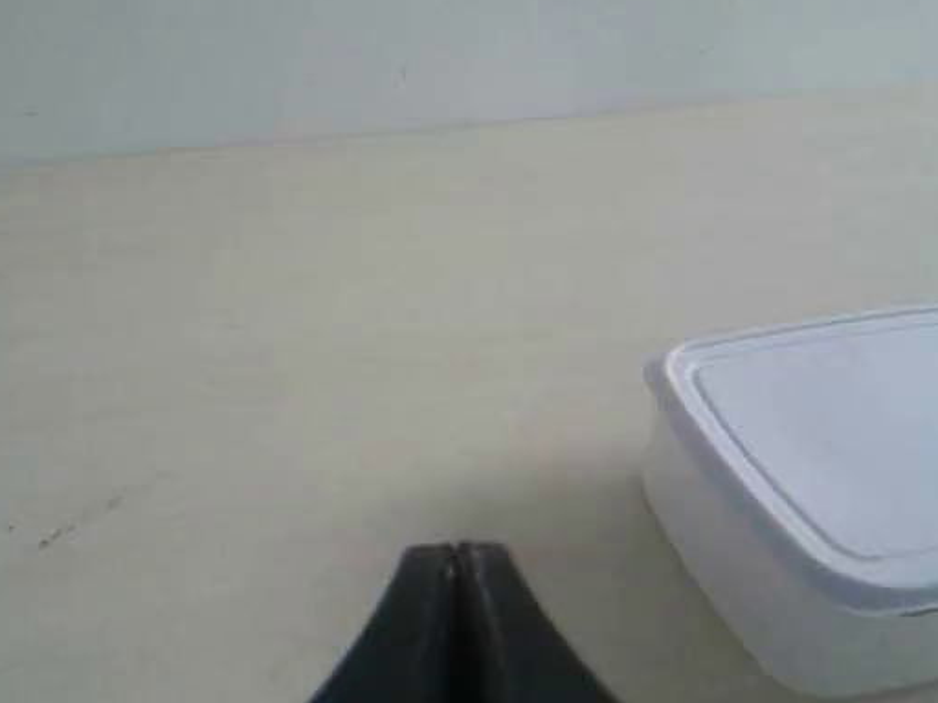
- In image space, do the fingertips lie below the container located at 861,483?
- Yes.
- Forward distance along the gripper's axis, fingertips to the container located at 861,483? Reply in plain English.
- I'd say 165 mm.
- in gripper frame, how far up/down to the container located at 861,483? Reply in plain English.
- Shift 67 mm down.
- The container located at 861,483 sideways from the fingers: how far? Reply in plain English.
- Approximately 134 mm to the right.
